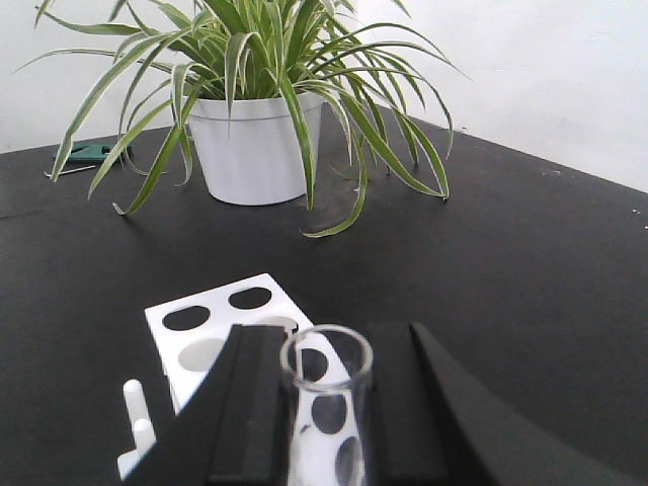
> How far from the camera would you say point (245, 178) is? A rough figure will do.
0.57 m
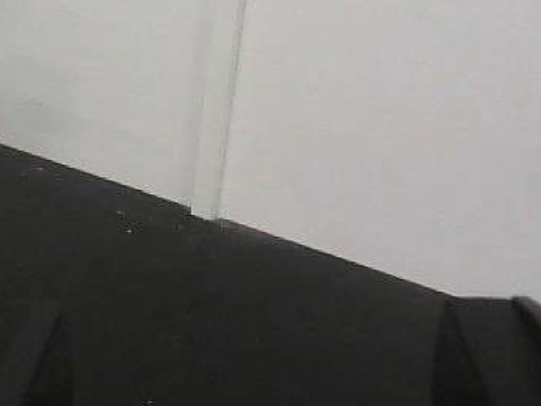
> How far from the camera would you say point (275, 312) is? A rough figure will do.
0.65 m
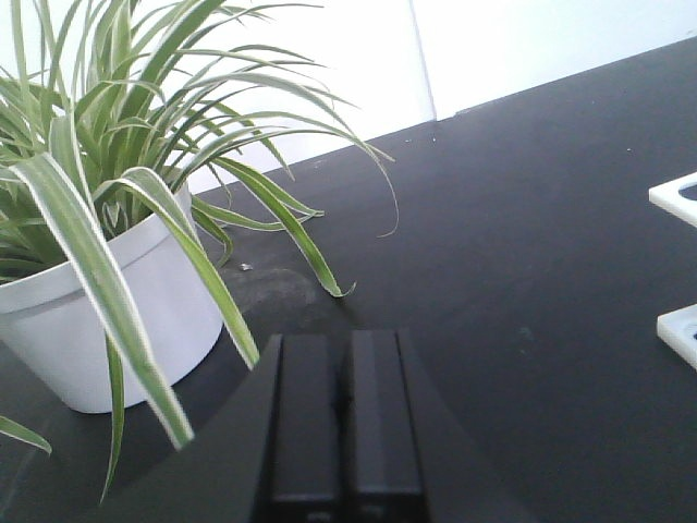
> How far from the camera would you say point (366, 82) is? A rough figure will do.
0.73 m
